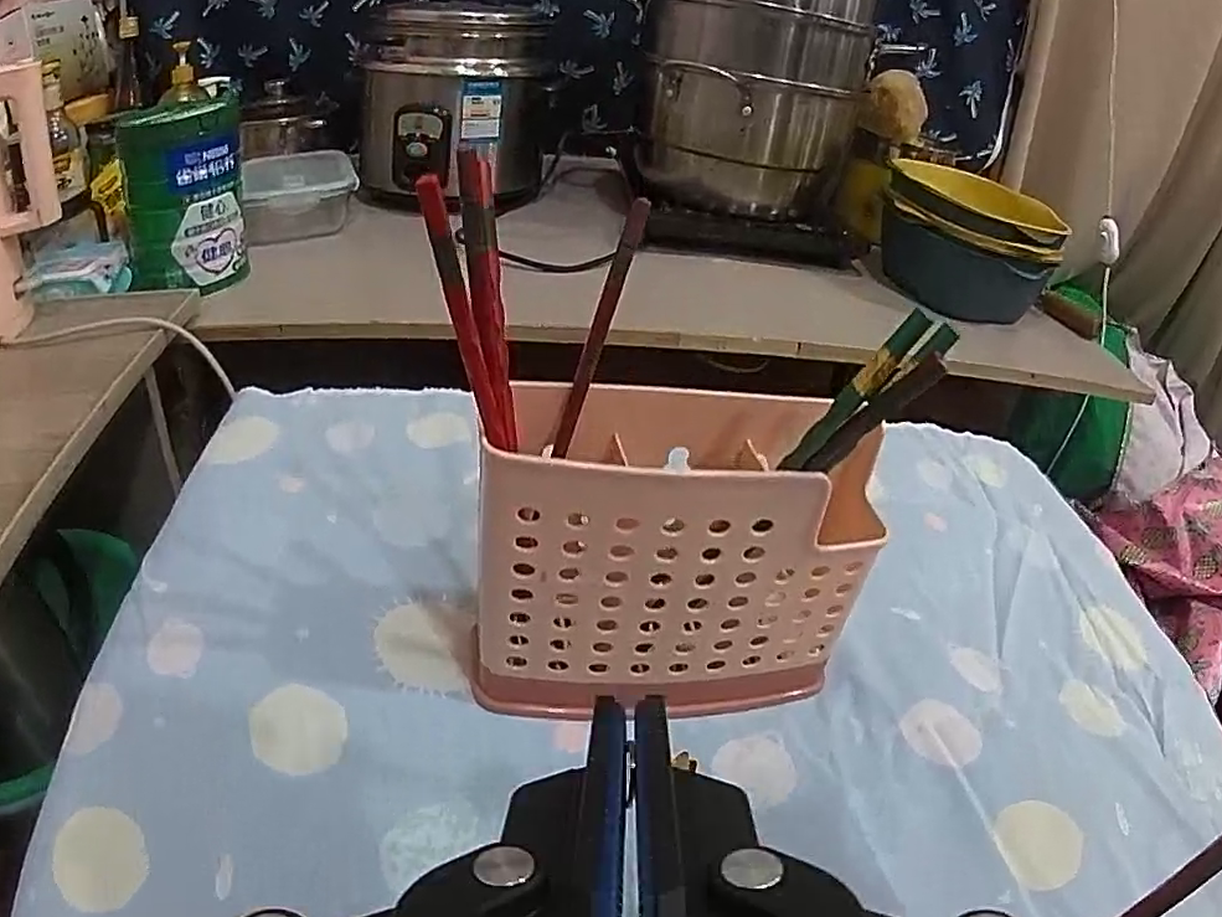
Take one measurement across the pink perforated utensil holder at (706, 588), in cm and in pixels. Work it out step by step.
True size ≈ 15.6 cm
Opposite edges: (674, 713), (688, 391)
Size in pixels = √((688 - 674)² + (713 - 391)²) = 322 px
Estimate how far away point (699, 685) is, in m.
0.365
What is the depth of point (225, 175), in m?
0.590
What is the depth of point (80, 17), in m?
0.724
